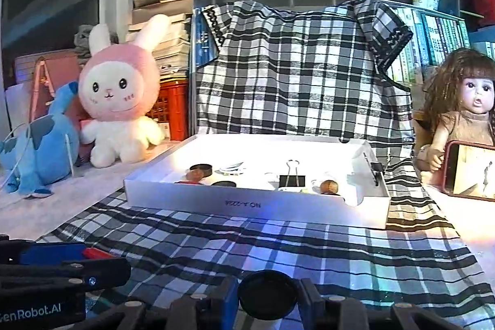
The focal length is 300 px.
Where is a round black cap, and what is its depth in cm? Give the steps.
Position in the image: (268, 294)
Opposite edges: (268, 270), (268, 320)
Size in the image = 320 - 270 = 50 px
Physical size ≈ 2.5 cm
Depth = focal length * physical size / size in the image = 300 * 2.5 / 50 = 15.0 cm
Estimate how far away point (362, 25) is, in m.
0.44
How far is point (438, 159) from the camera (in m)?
0.38
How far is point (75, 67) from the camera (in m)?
0.52
